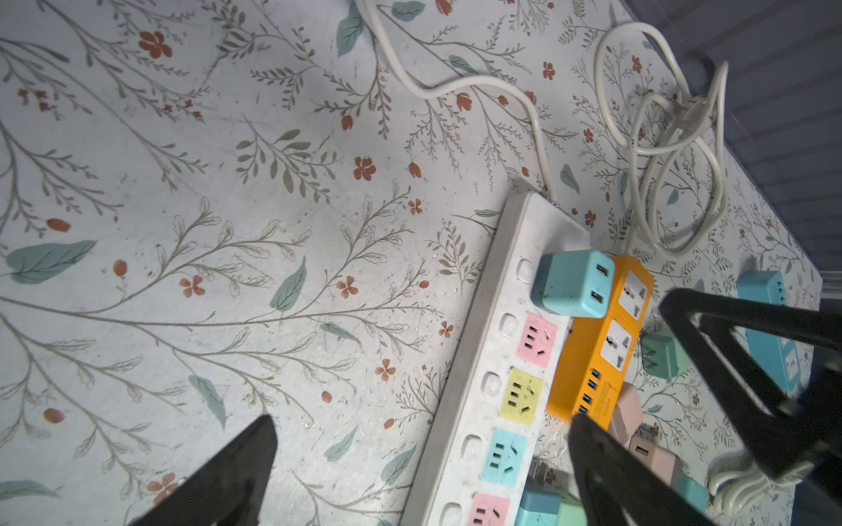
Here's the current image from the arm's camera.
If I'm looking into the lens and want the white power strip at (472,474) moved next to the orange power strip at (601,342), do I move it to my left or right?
left

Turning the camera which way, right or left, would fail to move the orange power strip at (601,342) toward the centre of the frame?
left

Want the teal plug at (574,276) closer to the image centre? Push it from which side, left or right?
right

